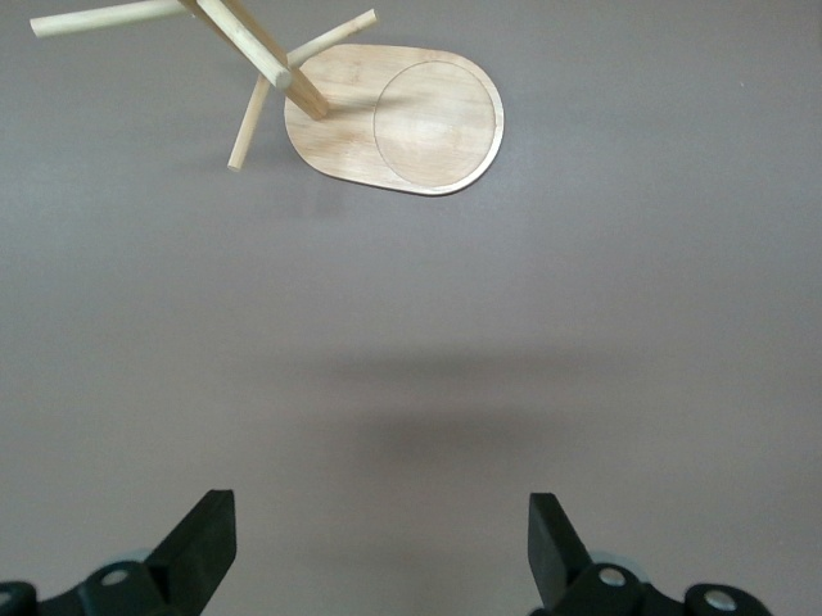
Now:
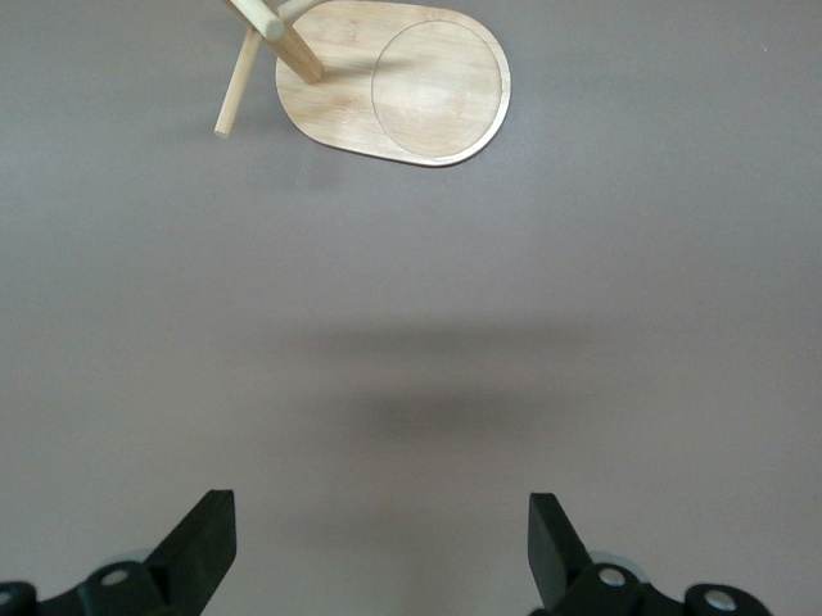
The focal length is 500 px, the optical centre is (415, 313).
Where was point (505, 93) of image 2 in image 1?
[499, 126]
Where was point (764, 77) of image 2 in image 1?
[743, 110]
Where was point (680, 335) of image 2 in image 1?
[672, 354]
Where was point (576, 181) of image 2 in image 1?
[567, 208]
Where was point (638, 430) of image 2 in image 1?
[635, 448]
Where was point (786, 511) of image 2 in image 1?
[785, 529]
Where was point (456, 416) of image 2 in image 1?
[457, 435]
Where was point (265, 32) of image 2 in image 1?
[274, 82]
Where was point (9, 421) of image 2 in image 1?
[26, 441]
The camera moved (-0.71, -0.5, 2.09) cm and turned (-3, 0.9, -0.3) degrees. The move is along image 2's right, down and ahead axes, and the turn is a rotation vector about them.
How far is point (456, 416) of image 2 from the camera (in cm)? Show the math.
Same point in image 1: (457, 435)
Lens distortion: small
Corrected for the turn = (457, 435) rotated by (3, -0.9, 0.3) degrees = (448, 408)
Shift in x = 448 − 456 = -8 px, too small to triangulate
Estimated depth ≈ 51.5 cm
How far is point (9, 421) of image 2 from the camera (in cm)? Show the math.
Same point in image 1: (26, 441)
Lens distortion: small
Corrected for the turn = (26, 441) rotated by (3, -0.9, 0.3) degrees = (17, 413)
Shift in x = 17 − 9 = 8 px, too small to triangulate
Estimated depth ≈ 55.4 cm
